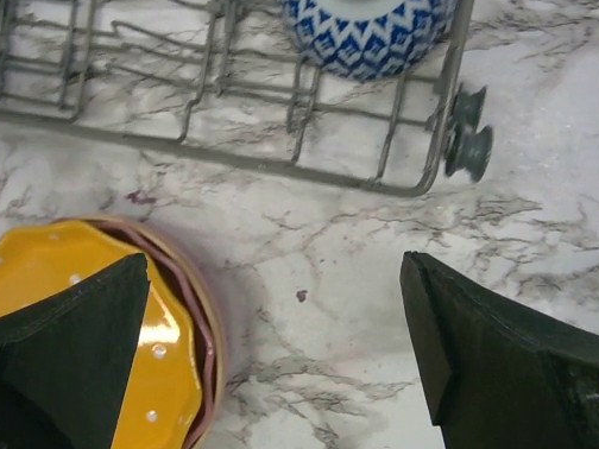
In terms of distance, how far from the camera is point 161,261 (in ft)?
1.003

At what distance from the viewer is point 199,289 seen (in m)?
0.313

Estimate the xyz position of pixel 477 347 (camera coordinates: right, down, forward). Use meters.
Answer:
(0.036, 0.025, 0.094)

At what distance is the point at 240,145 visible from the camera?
0.340 metres

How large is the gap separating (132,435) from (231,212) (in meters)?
0.170

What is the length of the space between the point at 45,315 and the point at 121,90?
0.301 metres

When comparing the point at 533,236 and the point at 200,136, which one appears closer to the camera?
the point at 533,236

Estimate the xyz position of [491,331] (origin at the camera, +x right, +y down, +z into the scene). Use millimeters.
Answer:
(36, 20, 87)

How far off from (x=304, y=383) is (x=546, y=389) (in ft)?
0.969

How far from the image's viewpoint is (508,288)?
1.017ft

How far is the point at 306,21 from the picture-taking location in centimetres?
26.7

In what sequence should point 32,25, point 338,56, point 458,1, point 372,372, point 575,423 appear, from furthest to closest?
point 32,25
point 372,372
point 458,1
point 338,56
point 575,423

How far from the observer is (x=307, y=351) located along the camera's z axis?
345 mm

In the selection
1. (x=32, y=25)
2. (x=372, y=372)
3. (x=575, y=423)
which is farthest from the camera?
(x=32, y=25)

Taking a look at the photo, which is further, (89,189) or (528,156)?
(89,189)

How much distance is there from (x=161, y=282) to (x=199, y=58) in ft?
0.545

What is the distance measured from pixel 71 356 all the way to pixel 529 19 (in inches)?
12.44

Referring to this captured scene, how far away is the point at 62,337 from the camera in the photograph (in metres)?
0.096

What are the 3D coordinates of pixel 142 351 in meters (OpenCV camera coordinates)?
(-0.107, 0.086, 0.319)

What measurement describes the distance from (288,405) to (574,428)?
31.3 cm

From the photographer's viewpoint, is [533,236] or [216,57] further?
[216,57]

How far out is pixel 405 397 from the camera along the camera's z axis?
332 millimetres

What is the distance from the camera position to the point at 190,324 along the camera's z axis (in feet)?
0.977
